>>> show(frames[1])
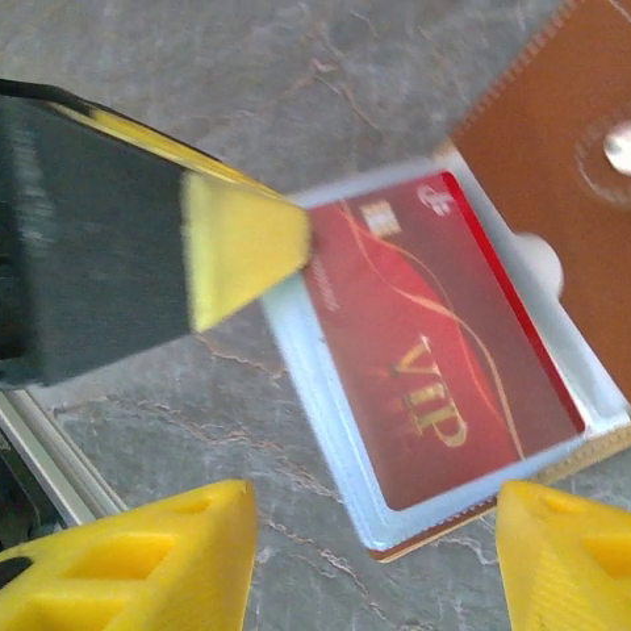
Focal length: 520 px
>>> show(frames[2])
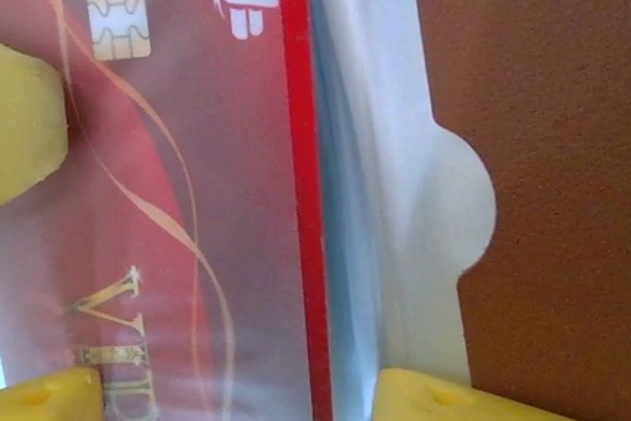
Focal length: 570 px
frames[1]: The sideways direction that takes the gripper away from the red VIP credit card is left.
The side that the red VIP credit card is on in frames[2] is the left.
